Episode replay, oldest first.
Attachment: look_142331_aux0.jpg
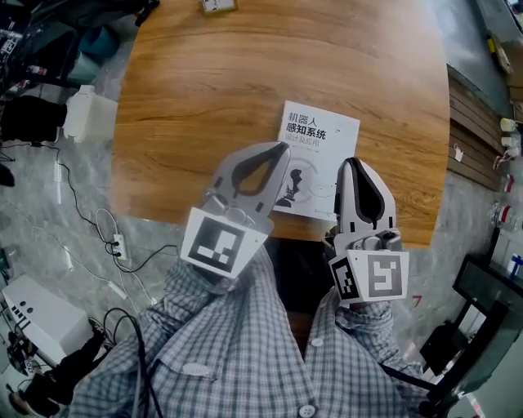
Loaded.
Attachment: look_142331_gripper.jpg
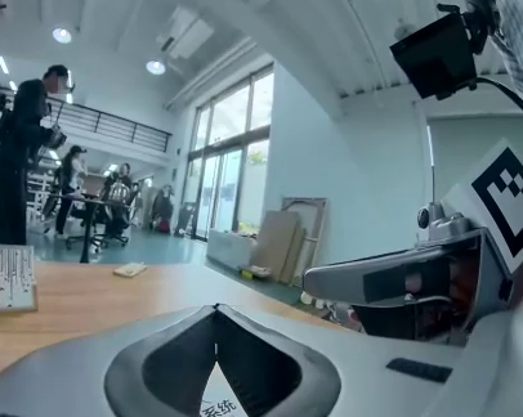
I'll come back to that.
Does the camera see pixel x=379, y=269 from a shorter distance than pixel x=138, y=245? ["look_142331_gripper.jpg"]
yep
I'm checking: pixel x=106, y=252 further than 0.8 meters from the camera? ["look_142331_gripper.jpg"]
yep
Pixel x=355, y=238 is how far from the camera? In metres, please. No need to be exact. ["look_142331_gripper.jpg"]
2.4 meters from the camera.
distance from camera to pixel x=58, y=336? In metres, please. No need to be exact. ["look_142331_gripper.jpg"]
0.2 meters, roughly.
